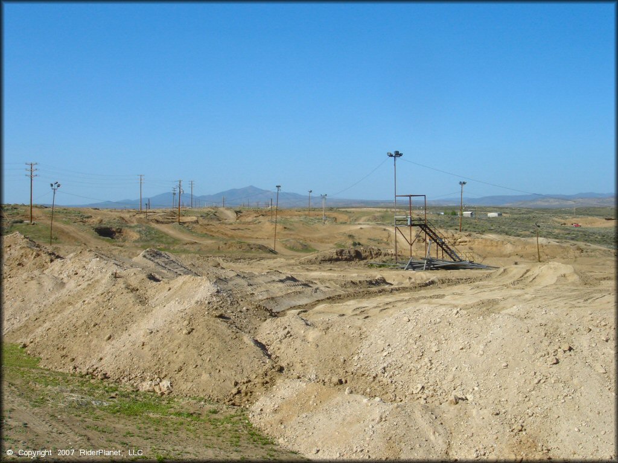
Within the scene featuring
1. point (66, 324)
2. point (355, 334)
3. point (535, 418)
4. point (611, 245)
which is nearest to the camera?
point (535, 418)

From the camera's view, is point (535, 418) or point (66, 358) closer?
point (535, 418)

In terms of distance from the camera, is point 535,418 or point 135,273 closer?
point 535,418

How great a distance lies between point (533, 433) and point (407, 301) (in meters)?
10.7

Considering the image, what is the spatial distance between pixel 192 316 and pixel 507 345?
367 inches

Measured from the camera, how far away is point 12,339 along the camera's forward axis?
2000 cm

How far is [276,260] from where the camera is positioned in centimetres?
3928

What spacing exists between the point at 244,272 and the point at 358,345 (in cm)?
1336

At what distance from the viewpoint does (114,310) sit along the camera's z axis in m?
19.1

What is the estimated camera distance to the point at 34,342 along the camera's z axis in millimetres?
18906

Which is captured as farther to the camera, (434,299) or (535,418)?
(434,299)

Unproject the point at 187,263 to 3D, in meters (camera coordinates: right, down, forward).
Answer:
(-7.02, 1.86, 31.02)

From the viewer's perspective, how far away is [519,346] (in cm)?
1267

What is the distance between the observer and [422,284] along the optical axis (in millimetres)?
28844

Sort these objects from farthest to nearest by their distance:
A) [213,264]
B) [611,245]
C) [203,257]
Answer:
[611,245], [203,257], [213,264]

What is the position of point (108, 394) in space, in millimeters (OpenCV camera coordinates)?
(-5352, 4368, 14367)

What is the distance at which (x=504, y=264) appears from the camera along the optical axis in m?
38.7

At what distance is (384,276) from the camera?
1265 inches

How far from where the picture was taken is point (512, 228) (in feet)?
213

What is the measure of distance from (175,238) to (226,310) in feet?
114

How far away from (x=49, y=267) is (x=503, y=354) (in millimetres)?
21949

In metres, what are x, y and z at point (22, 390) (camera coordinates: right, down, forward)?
(-7.59, 4.20, 14.20)

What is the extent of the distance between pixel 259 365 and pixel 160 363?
299 centimetres
